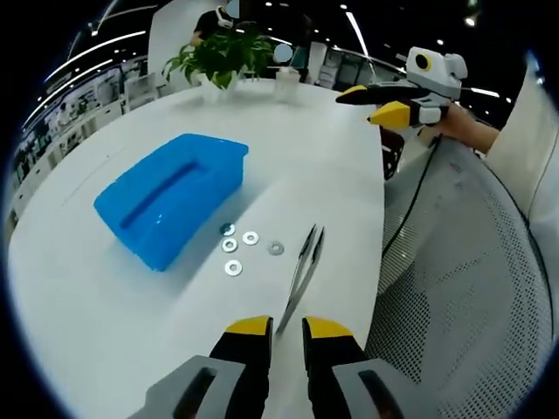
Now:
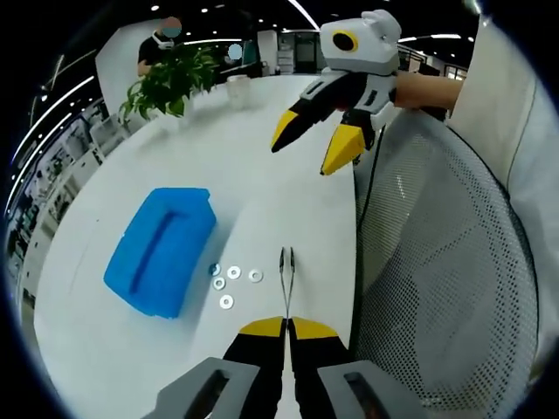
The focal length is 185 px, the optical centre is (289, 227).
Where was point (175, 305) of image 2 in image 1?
[167, 256]
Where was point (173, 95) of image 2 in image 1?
[224, 67]
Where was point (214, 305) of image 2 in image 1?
[217, 268]
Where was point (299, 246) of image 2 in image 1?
[328, 231]
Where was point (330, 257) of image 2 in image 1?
[355, 251]
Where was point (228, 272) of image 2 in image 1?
[243, 236]
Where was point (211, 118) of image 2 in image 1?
[251, 101]
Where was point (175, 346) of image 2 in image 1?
[151, 304]
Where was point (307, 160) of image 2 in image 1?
[342, 161]
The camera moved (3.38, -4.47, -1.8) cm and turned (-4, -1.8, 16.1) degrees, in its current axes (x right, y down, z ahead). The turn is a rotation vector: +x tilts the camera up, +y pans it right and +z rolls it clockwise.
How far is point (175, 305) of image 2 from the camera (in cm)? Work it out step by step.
Match in image 1: (167, 256)
Lens distortion: too large to triangulate
Depth by eye ≈ 16.6 cm
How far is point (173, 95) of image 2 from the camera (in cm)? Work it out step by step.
Match in image 1: (224, 67)
Lens distortion: too large to triangulate
Depth by eye ≈ 38.3 cm
